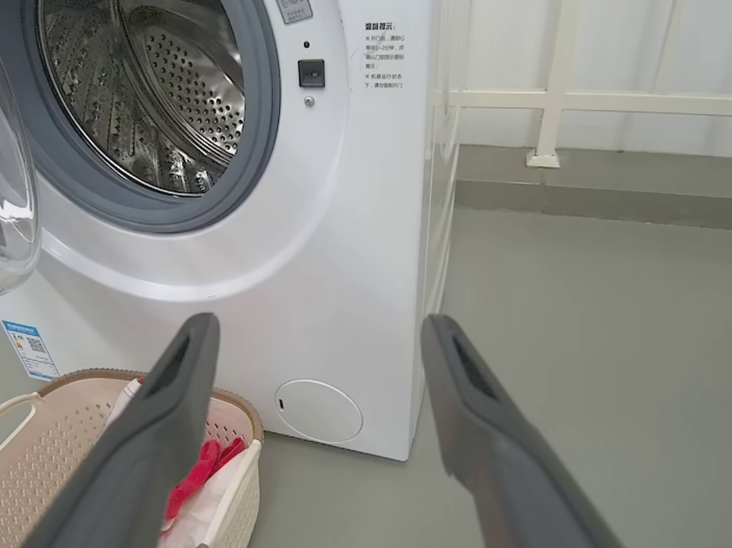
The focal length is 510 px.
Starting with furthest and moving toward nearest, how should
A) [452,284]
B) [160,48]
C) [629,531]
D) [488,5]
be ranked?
[488,5] > [452,284] > [160,48] > [629,531]

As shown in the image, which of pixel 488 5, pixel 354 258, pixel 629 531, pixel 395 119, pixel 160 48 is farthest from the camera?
pixel 488 5

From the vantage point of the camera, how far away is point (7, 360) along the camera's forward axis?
0.80 meters

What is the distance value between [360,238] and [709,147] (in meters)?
1.23

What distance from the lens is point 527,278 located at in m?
1.01

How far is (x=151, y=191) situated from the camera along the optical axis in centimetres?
59.9

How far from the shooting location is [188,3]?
2.471 ft

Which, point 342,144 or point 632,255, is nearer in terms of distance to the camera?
point 342,144

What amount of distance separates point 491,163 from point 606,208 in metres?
0.28

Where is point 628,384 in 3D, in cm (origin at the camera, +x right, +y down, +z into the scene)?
(37.0, 15.8, 76.8)

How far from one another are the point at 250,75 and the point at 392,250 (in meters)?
0.19

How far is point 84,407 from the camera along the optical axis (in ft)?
1.93

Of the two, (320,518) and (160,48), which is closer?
(320,518)

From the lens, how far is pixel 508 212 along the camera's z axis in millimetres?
1250

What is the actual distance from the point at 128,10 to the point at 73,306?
0.50m

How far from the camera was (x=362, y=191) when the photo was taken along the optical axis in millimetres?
443

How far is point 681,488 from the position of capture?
0.62m

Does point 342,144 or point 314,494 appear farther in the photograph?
point 314,494

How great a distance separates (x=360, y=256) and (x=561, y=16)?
3.106 ft

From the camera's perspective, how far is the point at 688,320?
89.4cm

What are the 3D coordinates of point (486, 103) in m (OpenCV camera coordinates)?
(0.286, -0.412, 1.289)

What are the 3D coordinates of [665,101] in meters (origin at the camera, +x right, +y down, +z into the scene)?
(0.647, -0.376, 1.194)

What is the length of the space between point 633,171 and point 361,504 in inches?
40.80
